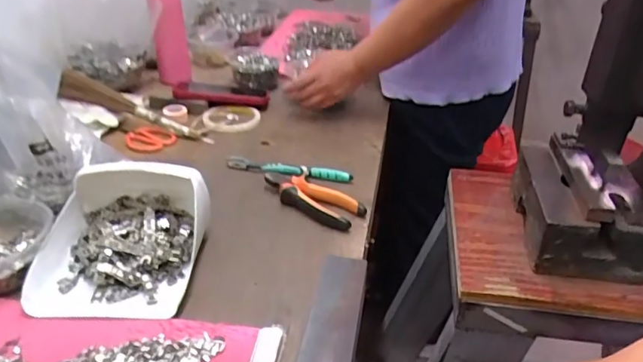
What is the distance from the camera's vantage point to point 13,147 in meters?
0.587

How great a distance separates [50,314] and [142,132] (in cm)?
38.5

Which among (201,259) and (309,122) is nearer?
(201,259)

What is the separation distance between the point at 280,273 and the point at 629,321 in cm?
41.5

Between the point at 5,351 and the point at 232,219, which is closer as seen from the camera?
the point at 5,351

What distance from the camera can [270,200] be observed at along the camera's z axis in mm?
686

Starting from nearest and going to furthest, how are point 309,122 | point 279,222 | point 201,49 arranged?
point 279,222
point 309,122
point 201,49

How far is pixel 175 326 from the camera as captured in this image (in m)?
0.488

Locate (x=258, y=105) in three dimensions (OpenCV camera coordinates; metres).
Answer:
(-0.113, -0.136, 0.932)

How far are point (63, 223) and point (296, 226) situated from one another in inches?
10.12

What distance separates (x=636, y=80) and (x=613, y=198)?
0.149 meters

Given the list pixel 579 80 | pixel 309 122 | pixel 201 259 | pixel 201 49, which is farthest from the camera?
pixel 579 80

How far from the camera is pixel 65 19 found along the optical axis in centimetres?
90.8

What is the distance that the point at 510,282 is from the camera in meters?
0.604

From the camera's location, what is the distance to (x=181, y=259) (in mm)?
550

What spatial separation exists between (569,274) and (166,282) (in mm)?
473

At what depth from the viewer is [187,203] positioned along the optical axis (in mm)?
624

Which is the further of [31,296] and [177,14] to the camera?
[177,14]

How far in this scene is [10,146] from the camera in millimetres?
586

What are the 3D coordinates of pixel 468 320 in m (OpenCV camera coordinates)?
(0.182, 0.173, 0.611)

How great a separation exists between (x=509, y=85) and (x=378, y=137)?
304mm

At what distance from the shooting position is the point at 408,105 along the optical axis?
3.196 ft

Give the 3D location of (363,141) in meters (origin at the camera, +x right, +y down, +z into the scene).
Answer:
(0.072, -0.067, 0.849)
